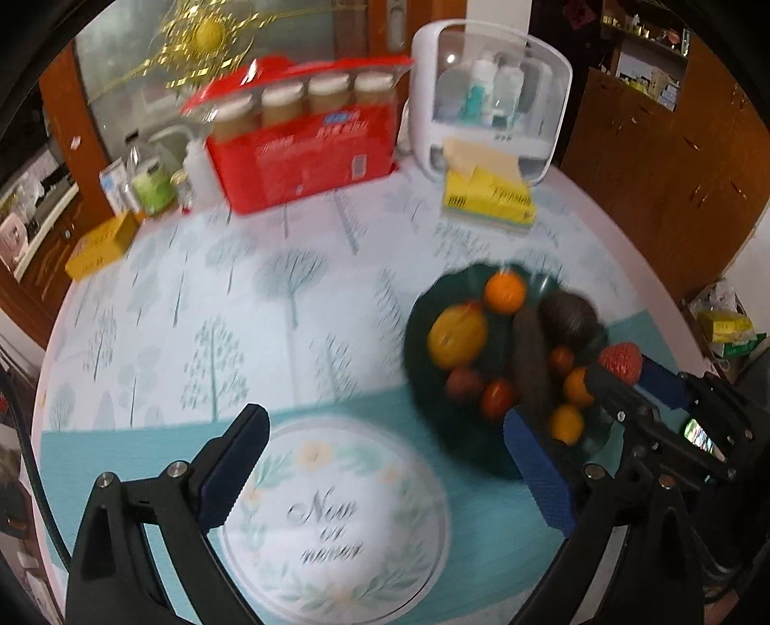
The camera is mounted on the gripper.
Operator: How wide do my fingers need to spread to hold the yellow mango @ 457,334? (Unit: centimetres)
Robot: Close to 5.4 cm.
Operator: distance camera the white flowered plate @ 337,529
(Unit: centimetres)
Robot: Roughly 19.8 cm from the viewpoint.
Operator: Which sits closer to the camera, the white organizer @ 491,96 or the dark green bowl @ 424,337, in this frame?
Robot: I'd say the dark green bowl.
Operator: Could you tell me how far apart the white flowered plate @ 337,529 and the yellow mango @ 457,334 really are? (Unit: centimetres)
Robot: Around 19.1 cm.
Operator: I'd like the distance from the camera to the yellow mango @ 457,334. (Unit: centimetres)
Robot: 23.9 cm or so.
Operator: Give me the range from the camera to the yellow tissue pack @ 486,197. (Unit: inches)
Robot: The depth is 14.0 in.
